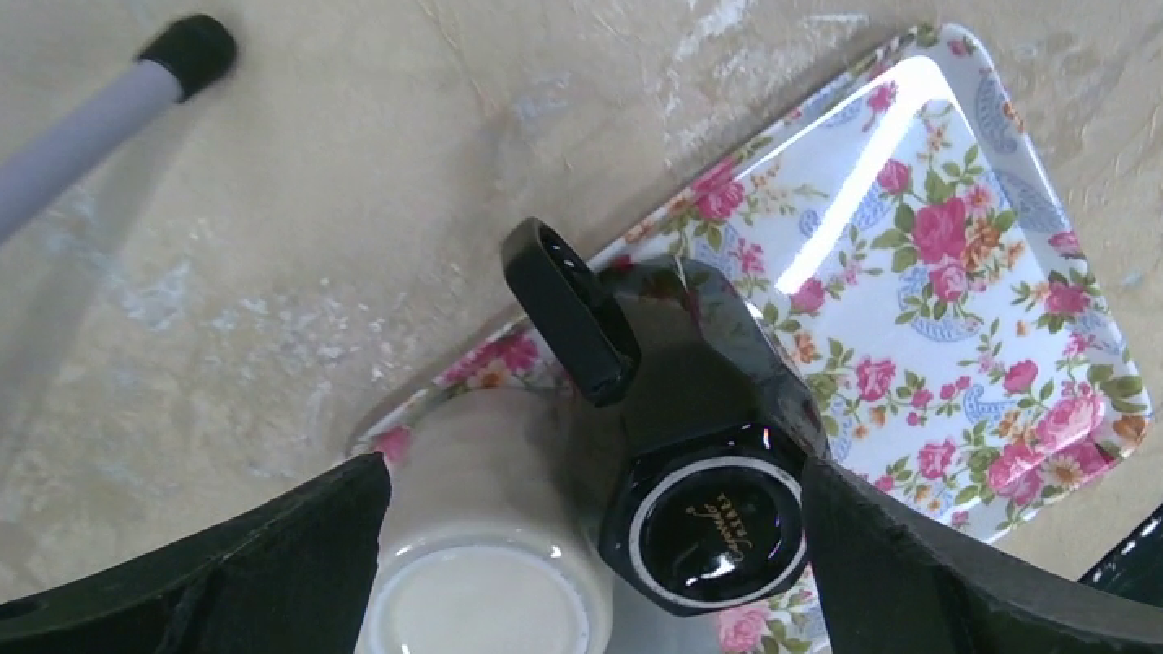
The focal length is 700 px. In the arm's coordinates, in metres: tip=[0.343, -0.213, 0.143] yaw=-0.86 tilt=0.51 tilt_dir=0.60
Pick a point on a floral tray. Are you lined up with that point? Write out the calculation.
Floral tray: at (877, 218)
Spot straight below the gripper: (591, 388)
Gap right in the picture: about 0.111 m
Gap up in the picture: about 0.034 m
Picture right, in the arm's axes = (cos(yaw), sin(yaw)) = (cos(-0.86), sin(-0.86)) = (0.652, -0.758)
Picture up, in the arm's axes = (-sin(yaw), cos(yaw)) = (0.758, 0.652)
Move = gap right * picture right + gap up * picture up = 0.111 * (0.652, -0.758) + 0.034 * (0.758, 0.652) = (0.098, -0.062) m
New position = tip + move = (0.343, -0.213) + (0.098, -0.062) = (0.441, -0.275) m
Length of the move = sqrt(0.098^2 + (-0.062)^2) = 0.116 m
Lined up (within 0.02 m)? 0.116 >= 0.02, so no
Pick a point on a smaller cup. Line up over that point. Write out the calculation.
Smaller cup: at (490, 607)
Spot straight below the gripper: (591, 388)
Gap right in the picture: about -0.032 m
Gap up in the picture: about -0.072 m
Picture right, in the arm's axes = (cos(yaw), sin(yaw)) = (cos(-0.86), sin(-0.86)) = (0.652, -0.758)
Picture up, in the arm's axes = (-sin(yaw), cos(yaw)) = (0.758, 0.652)
Move = gap right * picture right + gap up * picture up = -0.032 * (0.652, -0.758) + (-0.072) * (0.758, 0.652) = (-0.075, -0.023) m
New position = tip + move = (0.343, -0.213) + (-0.075, -0.023) = (0.268, -0.236) m
Length of the move = sqrt((-0.075)^2 + (-0.023)^2) = 0.078 m
Lined up already (within 0.02 m)? 0.078 >= 0.02, so no
